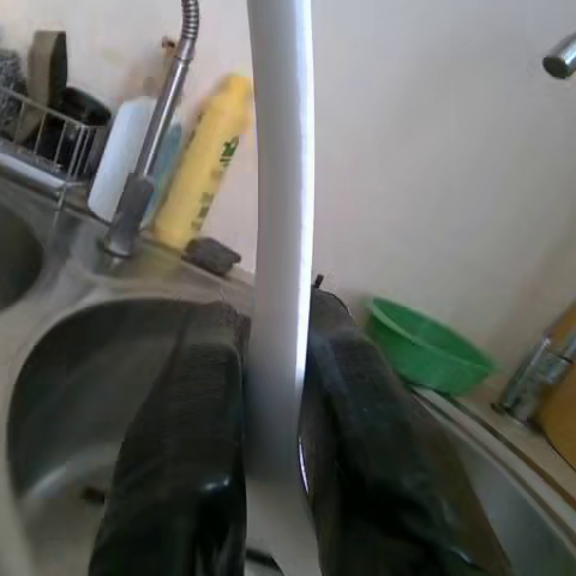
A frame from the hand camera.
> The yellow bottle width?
The yellow bottle measures 45 millimeters across.
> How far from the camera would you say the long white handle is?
The estimated depth of the long white handle from the camera is 72 millimeters.
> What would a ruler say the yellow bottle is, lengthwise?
At full length, the yellow bottle measures close to 189 millimeters.
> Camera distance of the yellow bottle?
The estimated depth of the yellow bottle from the camera is 494 millimeters.
